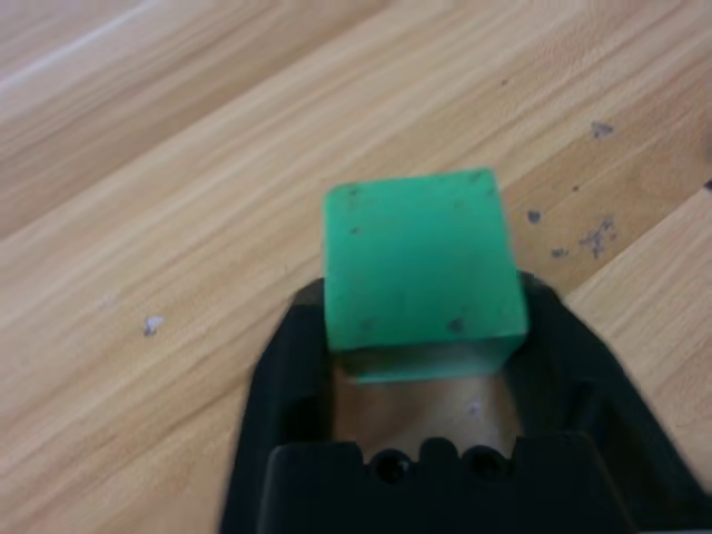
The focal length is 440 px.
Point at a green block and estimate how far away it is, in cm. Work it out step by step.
Pixel: (422, 261)
Opposite edges: (325, 289), (516, 267)
Apparent size = √((516 - 325)² + (289 - 267)²) = 192 px
True size ≈ 3.9 cm
Depth = focal length · true size / apparent size = 440 · 3.9 / 192 = 8.9 cm
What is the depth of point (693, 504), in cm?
5.9
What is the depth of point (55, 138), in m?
0.177
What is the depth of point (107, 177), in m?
0.165
